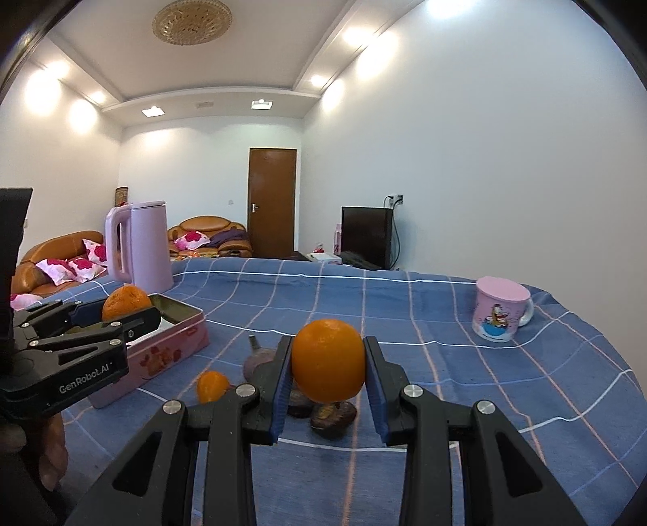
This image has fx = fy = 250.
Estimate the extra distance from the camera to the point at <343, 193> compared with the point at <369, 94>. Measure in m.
0.77
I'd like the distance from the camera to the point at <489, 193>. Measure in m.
0.98
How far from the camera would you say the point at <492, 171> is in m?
0.93
